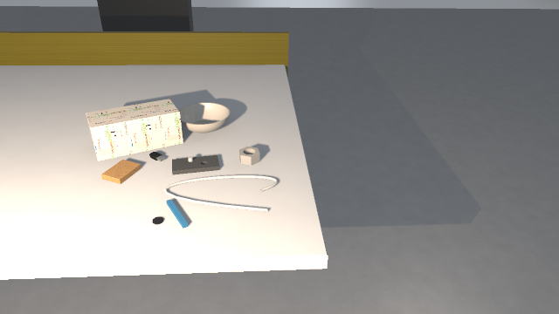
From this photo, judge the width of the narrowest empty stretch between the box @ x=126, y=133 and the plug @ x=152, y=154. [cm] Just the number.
2.3

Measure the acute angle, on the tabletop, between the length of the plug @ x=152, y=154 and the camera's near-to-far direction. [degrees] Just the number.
54

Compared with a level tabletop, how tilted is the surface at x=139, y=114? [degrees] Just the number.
1

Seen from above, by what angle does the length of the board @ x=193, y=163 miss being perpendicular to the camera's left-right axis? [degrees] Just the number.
77

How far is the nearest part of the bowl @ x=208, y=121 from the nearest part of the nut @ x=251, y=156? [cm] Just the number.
10.5

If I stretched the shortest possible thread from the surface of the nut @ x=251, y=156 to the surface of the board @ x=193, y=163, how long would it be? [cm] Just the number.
4.4

